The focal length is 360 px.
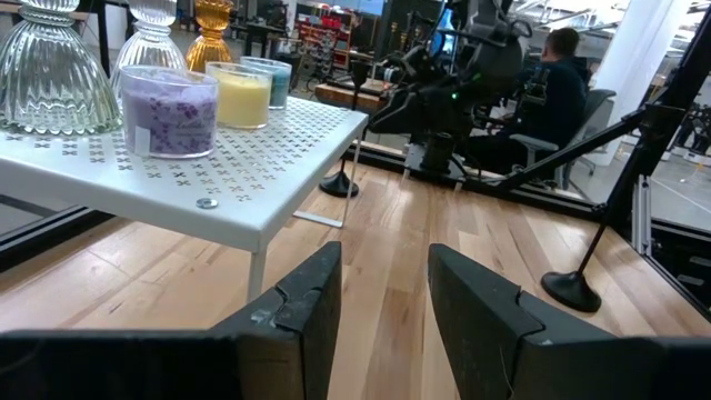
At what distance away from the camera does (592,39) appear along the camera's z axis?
3.258 metres

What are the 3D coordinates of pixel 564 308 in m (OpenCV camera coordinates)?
(0.257, 0.132, 0.444)

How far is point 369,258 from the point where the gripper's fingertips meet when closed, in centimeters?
34.3

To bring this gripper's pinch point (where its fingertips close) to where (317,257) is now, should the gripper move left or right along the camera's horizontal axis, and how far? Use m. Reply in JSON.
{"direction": "left", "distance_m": 0.021}

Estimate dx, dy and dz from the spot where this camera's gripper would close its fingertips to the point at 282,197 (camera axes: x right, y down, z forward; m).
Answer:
(-0.051, -0.022, 0.087)

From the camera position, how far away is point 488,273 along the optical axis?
0.268 ft

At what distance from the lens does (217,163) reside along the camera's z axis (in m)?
0.221

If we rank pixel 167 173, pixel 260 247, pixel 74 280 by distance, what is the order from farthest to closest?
1. pixel 74 280
2. pixel 167 173
3. pixel 260 247

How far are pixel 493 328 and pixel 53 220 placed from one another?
45.7cm

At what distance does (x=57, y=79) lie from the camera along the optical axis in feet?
0.706

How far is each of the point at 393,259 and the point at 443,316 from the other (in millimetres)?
367

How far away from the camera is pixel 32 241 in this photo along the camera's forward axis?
34.2cm

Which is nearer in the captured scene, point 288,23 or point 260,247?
point 260,247

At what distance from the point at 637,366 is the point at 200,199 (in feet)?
0.575

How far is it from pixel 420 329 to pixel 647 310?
35.3 cm

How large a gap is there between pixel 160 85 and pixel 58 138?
71 mm

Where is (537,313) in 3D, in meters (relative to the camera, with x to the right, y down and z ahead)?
(0.032, 0.020, 0.064)

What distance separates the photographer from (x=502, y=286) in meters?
0.075

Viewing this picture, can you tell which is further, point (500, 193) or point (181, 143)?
point (500, 193)

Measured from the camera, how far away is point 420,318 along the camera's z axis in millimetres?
365

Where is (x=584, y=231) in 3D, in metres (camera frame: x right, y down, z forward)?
(0.445, 0.057, 0.702)

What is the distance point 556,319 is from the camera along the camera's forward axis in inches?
2.43

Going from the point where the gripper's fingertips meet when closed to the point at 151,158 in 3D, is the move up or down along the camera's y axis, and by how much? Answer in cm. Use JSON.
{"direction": "up", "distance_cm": 4.5}

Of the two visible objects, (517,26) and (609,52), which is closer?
(517,26)

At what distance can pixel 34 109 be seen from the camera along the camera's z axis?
8.24 inches

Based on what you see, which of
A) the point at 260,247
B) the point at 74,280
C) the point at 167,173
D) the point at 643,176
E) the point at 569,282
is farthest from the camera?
the point at 643,176

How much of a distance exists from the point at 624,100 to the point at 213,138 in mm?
3972
